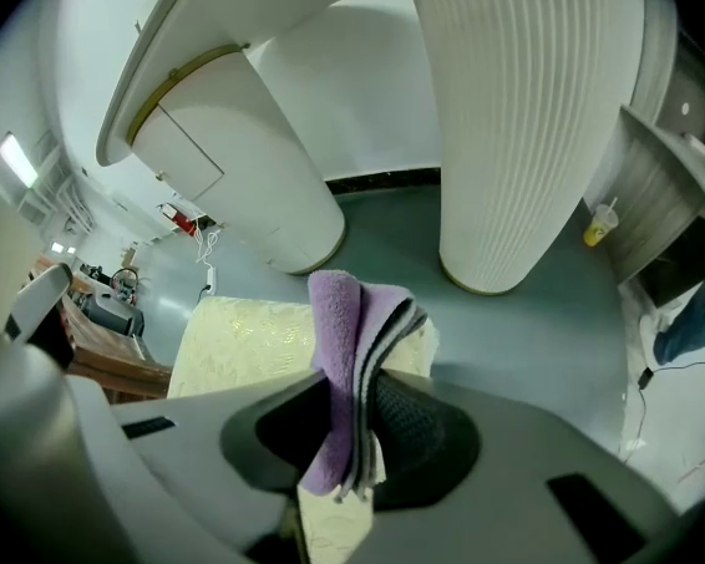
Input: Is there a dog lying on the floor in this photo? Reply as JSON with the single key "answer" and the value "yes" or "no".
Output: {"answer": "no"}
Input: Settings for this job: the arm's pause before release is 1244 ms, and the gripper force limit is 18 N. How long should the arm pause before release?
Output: The arm should pause for 1244 ms before release.
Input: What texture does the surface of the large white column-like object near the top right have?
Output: It has a ribbed surface with long parallel grooves.
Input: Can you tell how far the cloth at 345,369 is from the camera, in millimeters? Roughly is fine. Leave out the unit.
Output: 95
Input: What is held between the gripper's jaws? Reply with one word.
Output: Towels
